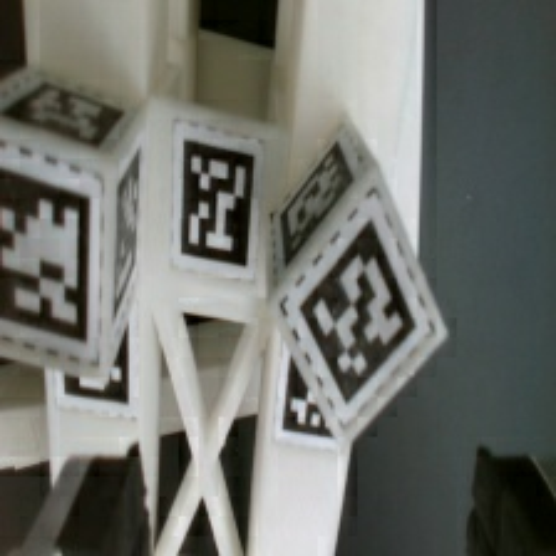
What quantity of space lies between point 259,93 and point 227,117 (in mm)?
86

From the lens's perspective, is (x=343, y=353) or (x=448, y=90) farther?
(x=448, y=90)

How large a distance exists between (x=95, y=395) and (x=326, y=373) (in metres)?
0.073

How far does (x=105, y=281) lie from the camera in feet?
0.268

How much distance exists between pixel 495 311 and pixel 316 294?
20.0 cm

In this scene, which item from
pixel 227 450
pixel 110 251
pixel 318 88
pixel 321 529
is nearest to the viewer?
pixel 110 251

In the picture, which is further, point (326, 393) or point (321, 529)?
point (321, 529)

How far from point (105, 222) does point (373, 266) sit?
5.5 centimetres

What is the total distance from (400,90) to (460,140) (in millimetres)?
129

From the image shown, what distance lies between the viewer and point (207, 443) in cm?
13.4

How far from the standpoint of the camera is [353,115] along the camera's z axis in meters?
0.104

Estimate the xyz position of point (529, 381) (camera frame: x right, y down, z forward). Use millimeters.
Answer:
(160, 39, 254)

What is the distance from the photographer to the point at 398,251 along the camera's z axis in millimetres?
82

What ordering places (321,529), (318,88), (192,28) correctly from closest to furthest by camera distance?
(318,88)
(321,529)
(192,28)

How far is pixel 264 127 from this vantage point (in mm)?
104

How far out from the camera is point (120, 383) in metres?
0.118

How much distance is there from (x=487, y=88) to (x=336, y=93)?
0.476 ft

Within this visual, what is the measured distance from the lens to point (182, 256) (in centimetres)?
11.0

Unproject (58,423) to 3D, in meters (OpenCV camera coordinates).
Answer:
(-0.068, 0.025, 0.119)

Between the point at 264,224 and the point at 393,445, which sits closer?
the point at 264,224

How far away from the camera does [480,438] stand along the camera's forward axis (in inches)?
10.38

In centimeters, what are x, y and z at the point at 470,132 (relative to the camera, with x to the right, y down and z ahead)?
(10.2, -4.3, 21.4)

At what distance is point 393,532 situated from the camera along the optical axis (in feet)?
0.914
